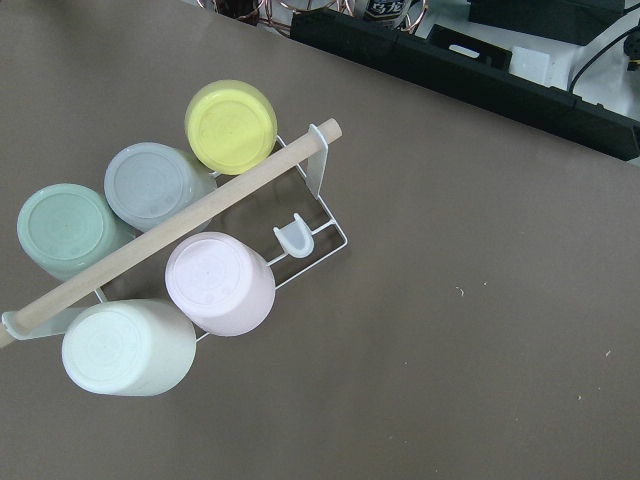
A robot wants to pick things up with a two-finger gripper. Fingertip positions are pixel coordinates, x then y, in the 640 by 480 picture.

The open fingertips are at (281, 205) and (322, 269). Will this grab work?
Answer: Yes

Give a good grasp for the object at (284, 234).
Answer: [[271, 259], [319, 224]]

